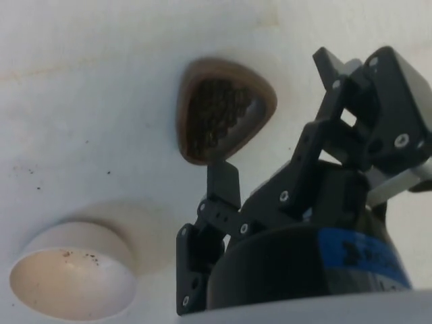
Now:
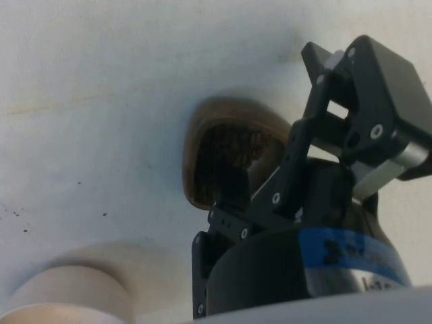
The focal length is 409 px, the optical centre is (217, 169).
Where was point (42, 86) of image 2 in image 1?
[54, 49]
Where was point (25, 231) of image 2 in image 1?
[38, 188]
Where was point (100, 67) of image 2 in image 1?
[104, 31]
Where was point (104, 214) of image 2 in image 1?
[108, 173]
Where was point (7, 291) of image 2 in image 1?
[20, 250]
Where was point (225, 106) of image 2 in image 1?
[212, 65]
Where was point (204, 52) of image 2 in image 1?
[193, 17]
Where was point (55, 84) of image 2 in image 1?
[66, 46]
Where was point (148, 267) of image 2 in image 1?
[148, 226]
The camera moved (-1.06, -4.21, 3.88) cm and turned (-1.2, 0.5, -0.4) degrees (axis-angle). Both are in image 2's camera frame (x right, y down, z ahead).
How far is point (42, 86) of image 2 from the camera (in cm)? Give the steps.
Same point in image 1: (54, 49)
Lens distortion: small
Corrected for the turn = (54, 49) rotated by (1.2, -0.5, 0.4) degrees = (50, 38)
Disparity in y = 38 - 86 = -48 px
Pixels from centre = 38 - 169 = -131 px
Depth = (focal length * move down - pixels from centre * move ahead) / disparity = (409 * (-4.21) - (-131) * 3.88) / (-48) = (-1721.89 - (-508.28)) / (-48) = -1213.61 / (-48) = 25.3 cm
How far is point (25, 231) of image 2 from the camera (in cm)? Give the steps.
Same point in image 1: (38, 188)
Lens distortion: small
Corrected for the turn = (38, 188) rotated by (1.2, -0.5, 0.4) degrees = (34, 178)
Disparity in y = 178 - 231 = -53 px
Pixels from centre = 178 - 169 = 9 px
Depth = (focal length * move down - pixels from centre * move ahead) / disparity = (409 * (-4.21) - 9 * 3.88) / (-53) = (-1721.89 - 34.92) / (-53) = -1756.81 / (-53) = 33.1 cm
